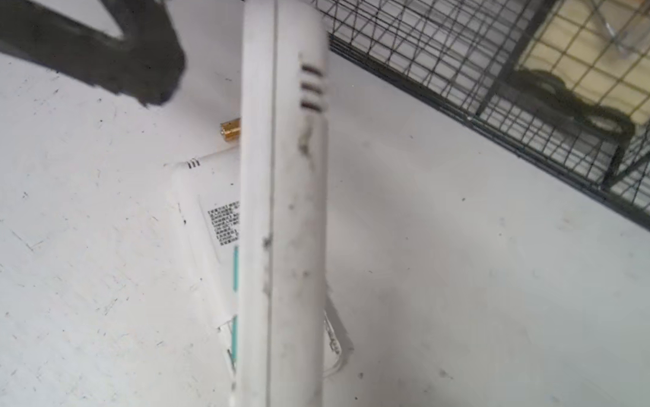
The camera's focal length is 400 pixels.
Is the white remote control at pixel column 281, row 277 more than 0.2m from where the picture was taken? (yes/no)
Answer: no
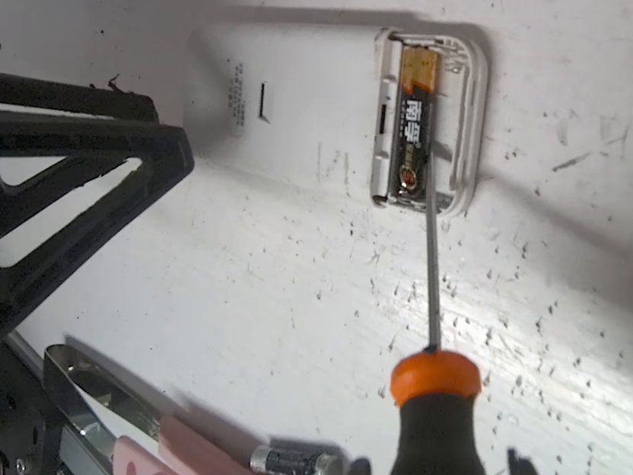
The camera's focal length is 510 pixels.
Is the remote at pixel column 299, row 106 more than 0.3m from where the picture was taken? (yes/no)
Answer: no
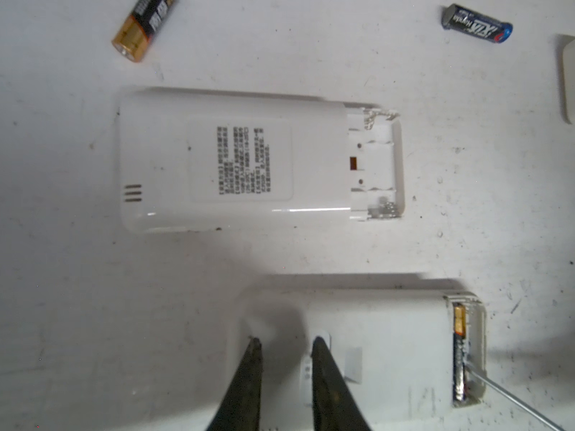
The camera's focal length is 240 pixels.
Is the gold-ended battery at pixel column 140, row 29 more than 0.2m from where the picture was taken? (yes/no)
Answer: no
